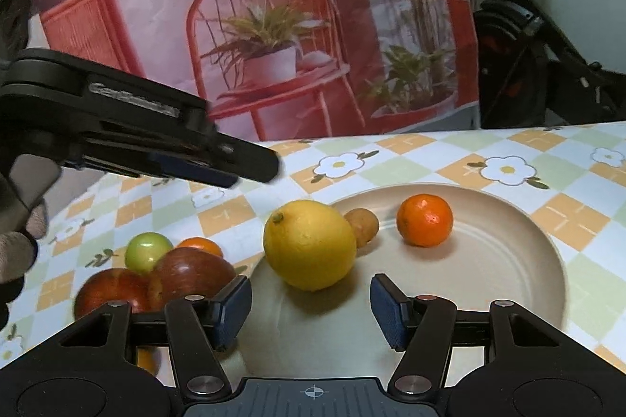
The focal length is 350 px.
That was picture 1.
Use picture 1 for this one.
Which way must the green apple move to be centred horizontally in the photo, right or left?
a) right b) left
a) right
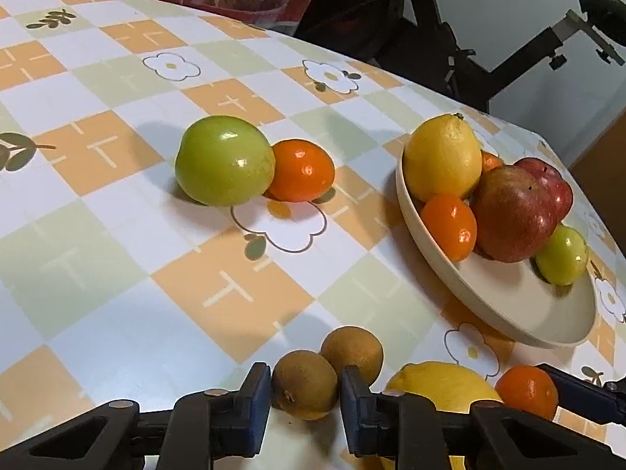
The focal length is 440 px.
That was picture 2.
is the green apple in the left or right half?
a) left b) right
b) right
